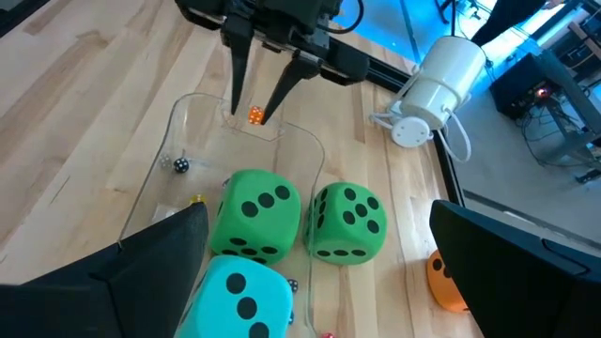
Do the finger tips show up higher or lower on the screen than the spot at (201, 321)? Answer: In the photo, the finger tips appear higher than the spot at (201, 321).
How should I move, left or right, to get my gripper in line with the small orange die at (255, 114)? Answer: Easy: left.
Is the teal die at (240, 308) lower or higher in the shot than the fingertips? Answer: The teal die at (240, 308) is lower in the shot.
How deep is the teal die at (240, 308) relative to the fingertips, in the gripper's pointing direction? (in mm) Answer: Estimated 95mm.
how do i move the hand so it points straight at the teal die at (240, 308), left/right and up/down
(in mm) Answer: About 57mm left and 136mm down.
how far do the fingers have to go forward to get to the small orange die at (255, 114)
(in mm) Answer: About 211mm, forward only.
